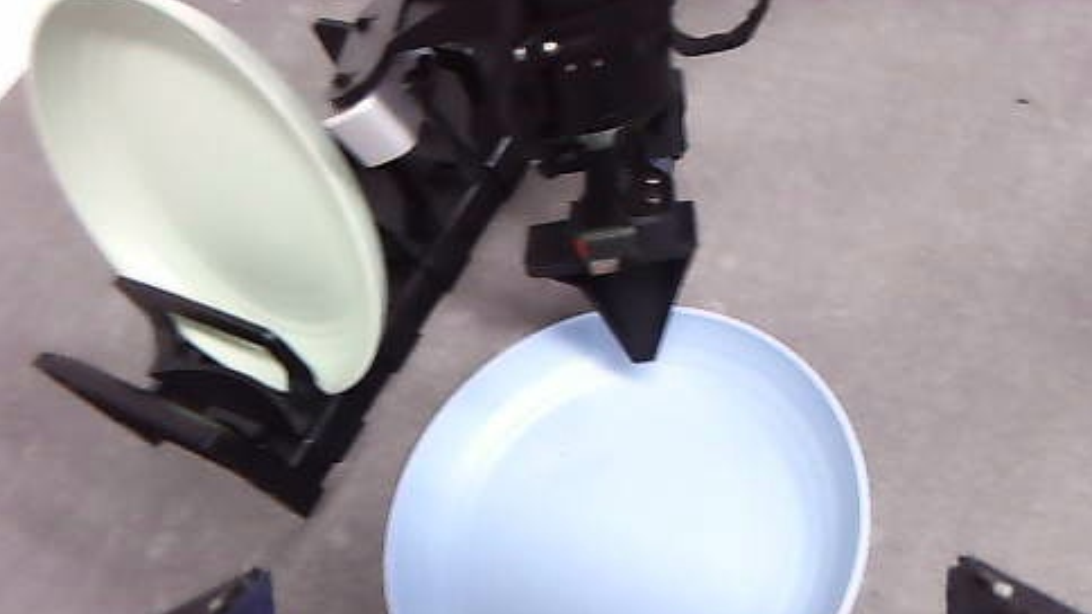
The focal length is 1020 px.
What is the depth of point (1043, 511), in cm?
39.3
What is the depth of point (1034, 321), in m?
0.431
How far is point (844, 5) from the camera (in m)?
0.546
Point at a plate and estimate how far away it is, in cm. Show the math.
Pixel: (628, 545)
Edges: (386, 542), (867, 542)
Apparent span = 867 - 386 = 481 px
True span ≈ 20.0 cm
Distance from the camera = focal length · true span / apparent span = 1020 · 20.0 / 481 = 42.4 cm
